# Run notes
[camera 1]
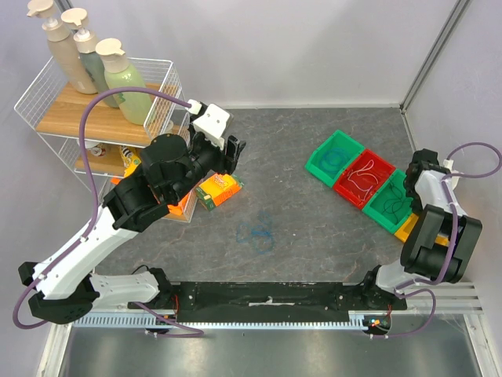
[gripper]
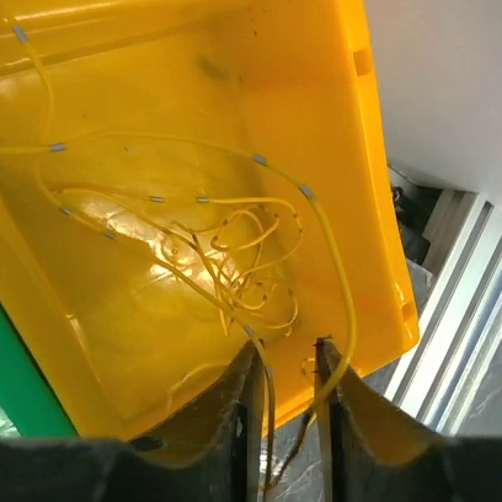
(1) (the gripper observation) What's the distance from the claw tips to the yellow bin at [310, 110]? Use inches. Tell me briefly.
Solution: 3.3 inches from the fingertips.
